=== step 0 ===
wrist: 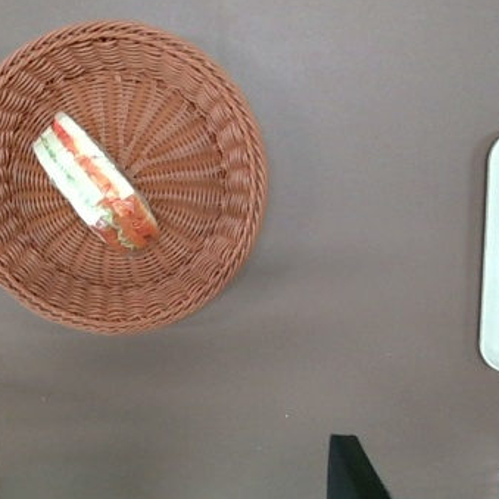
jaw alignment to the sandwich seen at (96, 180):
3.2 inches to the left / 2.6 inches up
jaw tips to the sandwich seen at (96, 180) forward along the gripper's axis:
13.4 inches
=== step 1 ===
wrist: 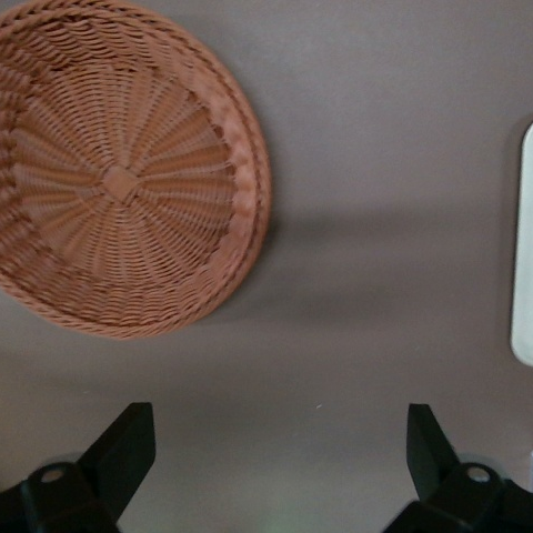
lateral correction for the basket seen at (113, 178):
7.1 inches to the left
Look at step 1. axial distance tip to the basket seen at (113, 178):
10.6 inches
